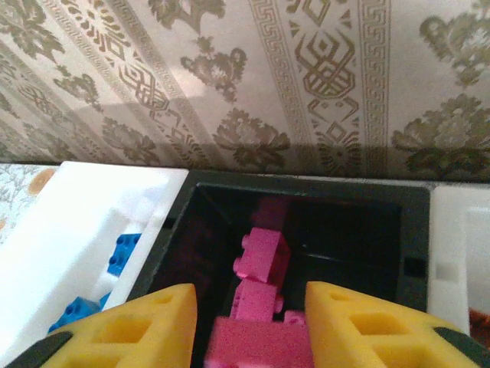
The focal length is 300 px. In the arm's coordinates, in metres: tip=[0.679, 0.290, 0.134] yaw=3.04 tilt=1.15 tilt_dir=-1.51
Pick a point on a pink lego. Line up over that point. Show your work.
Pink lego: pixel (257, 300)
Going straight down, the gripper lands at: (274, 319)
Offset right in the picture ≈ -0.020 m
Offset up in the picture ≈ 0.022 m
Picture right, in the arm's axes = (cos(yaw), sin(yaw)) = (cos(3.04), sin(3.04)) = (-0.995, 0.101)
Picture up, in the arm's axes = (-sin(yaw), cos(yaw)) = (-0.101, -0.995)
Move = offset right × picture right + offset up × picture up = -0.020 × (-0.995, 0.101) + 0.022 × (-0.101, -0.995) = (0.018, -0.024) m
New position = tip + move = (0.679, 0.290) + (0.018, -0.024) = (0.697, 0.266) m
Length of the move = √(0.018² + (-0.024)²) = 0.030 m
Lined up already (within 0.02 m)? 0.030 ≥ 0.02, so no
